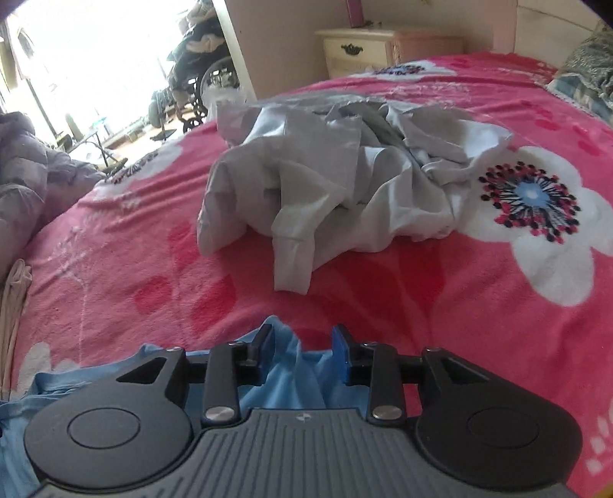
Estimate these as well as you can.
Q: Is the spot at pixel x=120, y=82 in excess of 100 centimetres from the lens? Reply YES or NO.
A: YES
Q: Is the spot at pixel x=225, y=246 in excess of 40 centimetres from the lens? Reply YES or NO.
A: NO
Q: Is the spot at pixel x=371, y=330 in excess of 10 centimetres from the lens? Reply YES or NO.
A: YES
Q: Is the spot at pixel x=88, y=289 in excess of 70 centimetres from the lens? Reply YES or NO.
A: NO
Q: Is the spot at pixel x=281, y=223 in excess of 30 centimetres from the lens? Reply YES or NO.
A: NO
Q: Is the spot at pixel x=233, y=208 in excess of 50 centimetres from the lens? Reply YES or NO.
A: NO
